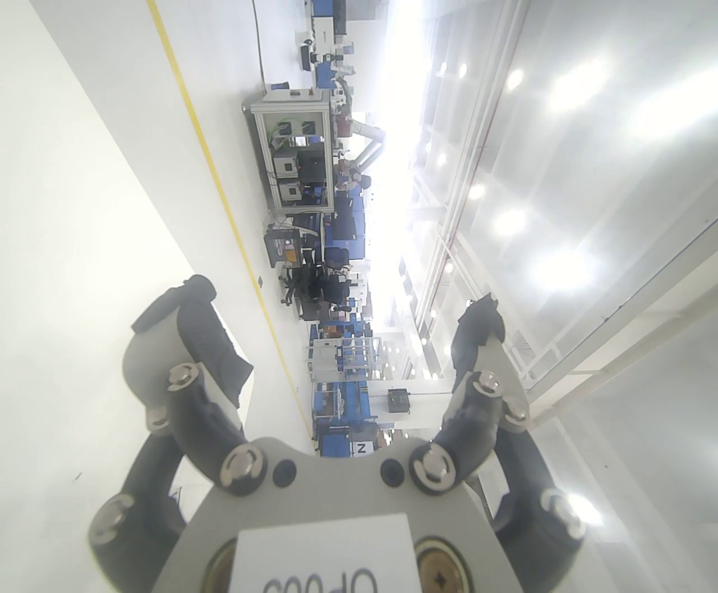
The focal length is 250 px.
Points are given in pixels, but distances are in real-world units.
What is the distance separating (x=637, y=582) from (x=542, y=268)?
3.865 meters

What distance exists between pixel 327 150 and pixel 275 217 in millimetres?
1113

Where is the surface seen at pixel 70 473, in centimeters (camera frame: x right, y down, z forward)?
(-33.4, 21.7, 30.4)

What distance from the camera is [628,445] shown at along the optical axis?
2961mm

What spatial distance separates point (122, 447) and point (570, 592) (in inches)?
247.10

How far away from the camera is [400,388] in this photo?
630.6 cm

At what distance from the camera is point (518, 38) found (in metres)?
3.880

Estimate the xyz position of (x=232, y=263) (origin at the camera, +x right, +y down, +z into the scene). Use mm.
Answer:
(-1035, -289, 2294)

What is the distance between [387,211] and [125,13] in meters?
4.567

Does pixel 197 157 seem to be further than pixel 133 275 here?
Yes

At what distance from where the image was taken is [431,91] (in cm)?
546.2

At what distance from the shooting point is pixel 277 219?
355.6 centimetres

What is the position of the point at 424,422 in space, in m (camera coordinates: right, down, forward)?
(1.929, 3.080, 6.056)

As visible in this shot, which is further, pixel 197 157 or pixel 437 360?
pixel 437 360

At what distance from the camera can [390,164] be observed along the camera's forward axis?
16.796 feet

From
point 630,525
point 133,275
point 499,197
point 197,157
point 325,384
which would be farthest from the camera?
point 325,384

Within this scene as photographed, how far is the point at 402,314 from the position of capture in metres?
6.818

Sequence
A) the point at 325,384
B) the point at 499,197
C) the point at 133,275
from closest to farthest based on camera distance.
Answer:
the point at 133,275, the point at 499,197, the point at 325,384

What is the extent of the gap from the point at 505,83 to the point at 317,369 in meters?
6.428

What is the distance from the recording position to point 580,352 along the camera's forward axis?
302.6 centimetres

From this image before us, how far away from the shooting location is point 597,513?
3.333 metres

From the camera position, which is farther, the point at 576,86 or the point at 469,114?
the point at 469,114

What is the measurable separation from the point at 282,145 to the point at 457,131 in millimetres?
4197
